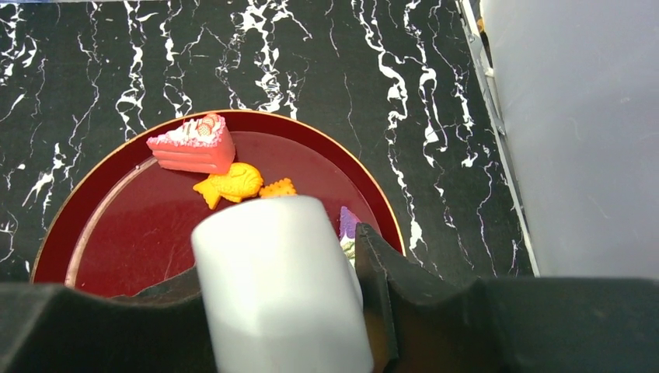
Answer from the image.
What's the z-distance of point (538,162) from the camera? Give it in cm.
around 35.8 cm
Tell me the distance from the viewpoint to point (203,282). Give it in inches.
around 3.3 in
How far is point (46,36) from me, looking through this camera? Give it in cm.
around 35.6 cm
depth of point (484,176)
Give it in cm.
around 35.2 cm
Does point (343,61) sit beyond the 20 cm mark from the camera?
yes
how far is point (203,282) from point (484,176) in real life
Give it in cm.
around 33.3 cm
